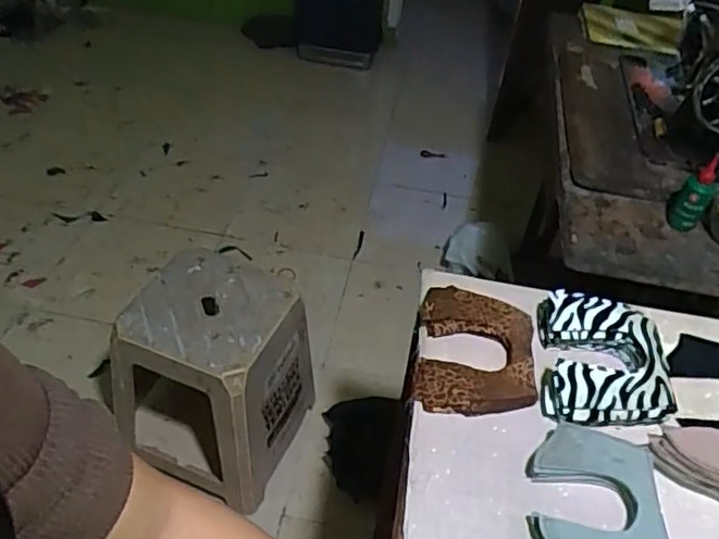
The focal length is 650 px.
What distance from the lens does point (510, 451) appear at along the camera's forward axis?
0.665 m

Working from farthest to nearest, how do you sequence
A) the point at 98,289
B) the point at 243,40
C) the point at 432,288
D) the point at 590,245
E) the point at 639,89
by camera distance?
the point at 243,40
the point at 98,289
the point at 639,89
the point at 590,245
the point at 432,288

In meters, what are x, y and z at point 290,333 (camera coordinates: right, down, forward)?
(-0.133, 0.123, 1.258)

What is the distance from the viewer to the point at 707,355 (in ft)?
2.494

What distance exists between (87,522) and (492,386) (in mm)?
481

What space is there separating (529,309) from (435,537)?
305 millimetres

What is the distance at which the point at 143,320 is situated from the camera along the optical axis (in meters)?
1.171

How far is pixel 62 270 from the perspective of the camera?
1.747m

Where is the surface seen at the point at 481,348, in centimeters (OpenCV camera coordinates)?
(14.1, 9.1, 74.9)

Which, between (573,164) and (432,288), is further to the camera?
(573,164)

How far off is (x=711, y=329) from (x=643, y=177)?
0.943 ft

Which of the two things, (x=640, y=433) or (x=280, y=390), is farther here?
(x=280, y=390)

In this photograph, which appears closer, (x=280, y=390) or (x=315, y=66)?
(x=280, y=390)

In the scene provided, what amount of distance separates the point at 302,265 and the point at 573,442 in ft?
4.137

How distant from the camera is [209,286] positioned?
1264mm

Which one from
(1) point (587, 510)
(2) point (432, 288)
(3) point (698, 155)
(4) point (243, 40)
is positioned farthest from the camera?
(4) point (243, 40)

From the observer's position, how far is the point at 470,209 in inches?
81.36

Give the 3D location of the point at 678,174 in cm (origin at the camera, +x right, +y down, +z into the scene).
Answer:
(49.1, -14.7, 100.1)

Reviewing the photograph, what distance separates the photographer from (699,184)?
2.910 feet

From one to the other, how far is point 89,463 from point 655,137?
38.91 inches

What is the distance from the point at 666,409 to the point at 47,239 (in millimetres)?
1668

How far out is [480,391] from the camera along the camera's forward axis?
70.4 centimetres

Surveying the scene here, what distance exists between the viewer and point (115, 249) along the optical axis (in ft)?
6.011
